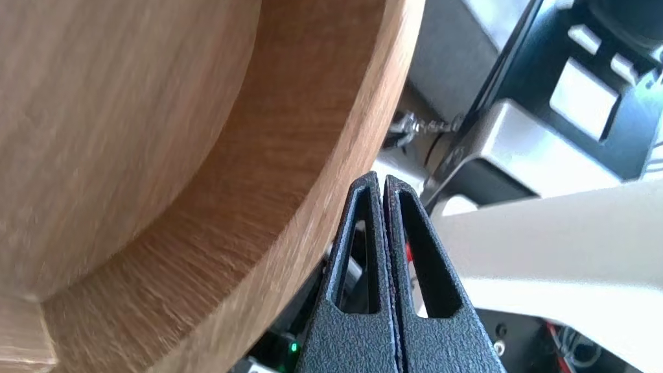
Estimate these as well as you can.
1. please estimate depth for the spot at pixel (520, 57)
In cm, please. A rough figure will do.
36
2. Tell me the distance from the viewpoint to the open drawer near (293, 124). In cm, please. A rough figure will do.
17
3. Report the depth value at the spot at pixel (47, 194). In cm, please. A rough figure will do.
17
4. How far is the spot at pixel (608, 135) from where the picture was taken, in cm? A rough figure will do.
36
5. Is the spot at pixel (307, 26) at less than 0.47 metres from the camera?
yep
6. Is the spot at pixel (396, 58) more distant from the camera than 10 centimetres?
yep
